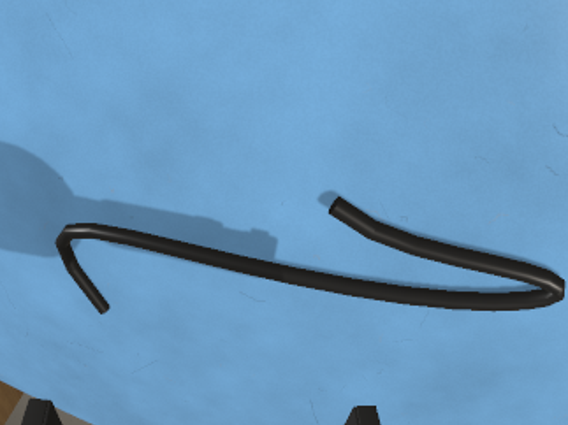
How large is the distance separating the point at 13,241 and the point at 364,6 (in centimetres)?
19.1

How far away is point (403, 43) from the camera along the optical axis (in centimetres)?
12.2

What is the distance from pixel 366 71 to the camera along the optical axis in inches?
5.11

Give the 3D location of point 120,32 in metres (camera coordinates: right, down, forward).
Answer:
(-0.047, -0.055, 0.137)

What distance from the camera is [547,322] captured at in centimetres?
16.7

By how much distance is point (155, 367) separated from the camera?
0.255 meters

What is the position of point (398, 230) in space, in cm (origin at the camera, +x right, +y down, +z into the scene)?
(3.7, 0.5, 15.6)

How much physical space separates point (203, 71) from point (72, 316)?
0.552ft

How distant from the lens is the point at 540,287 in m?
0.151

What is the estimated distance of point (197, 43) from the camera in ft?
0.442

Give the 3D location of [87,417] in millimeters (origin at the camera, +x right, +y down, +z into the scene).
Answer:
(-149, 157, 336)

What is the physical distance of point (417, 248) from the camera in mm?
155

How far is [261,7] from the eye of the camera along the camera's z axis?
0.125 meters

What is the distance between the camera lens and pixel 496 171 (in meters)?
0.138
